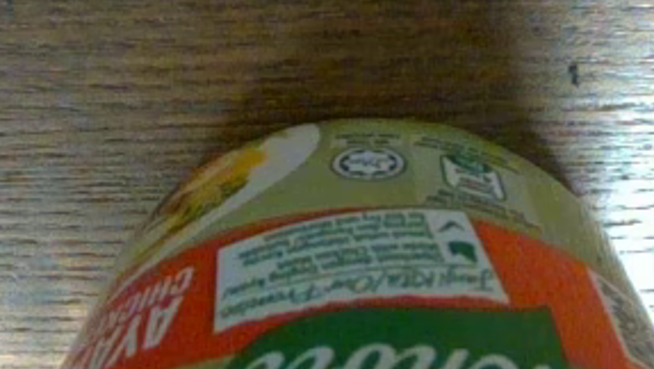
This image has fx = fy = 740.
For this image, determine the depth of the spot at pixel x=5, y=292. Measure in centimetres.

10.6cm

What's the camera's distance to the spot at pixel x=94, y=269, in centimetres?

10.3cm

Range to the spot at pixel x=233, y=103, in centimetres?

8.9cm

